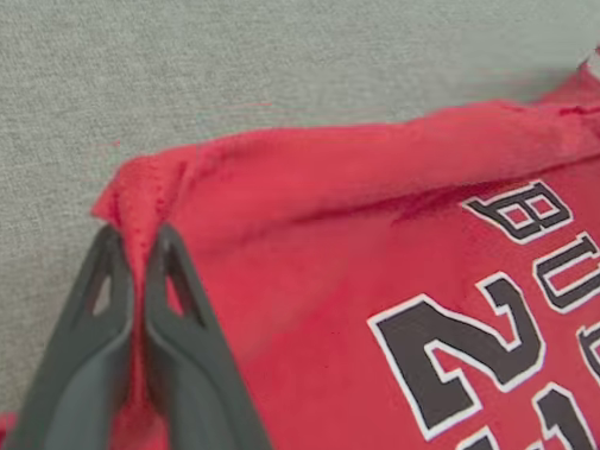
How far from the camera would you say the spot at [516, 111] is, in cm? 30.7 cm
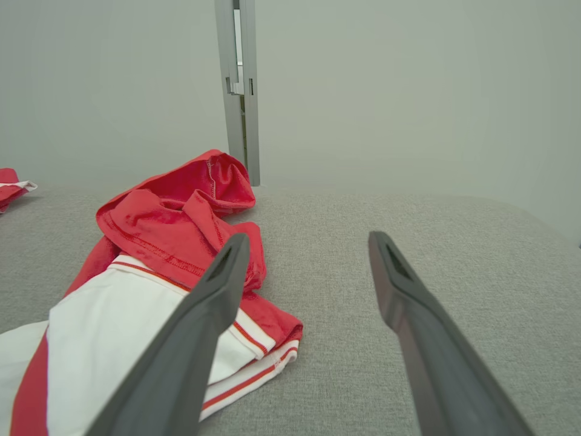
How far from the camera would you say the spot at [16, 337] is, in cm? 22.2 cm
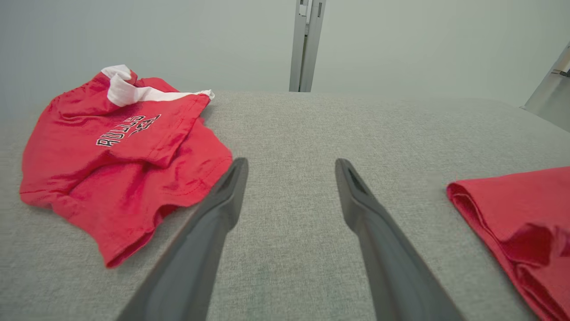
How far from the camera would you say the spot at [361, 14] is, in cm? 61.6 cm
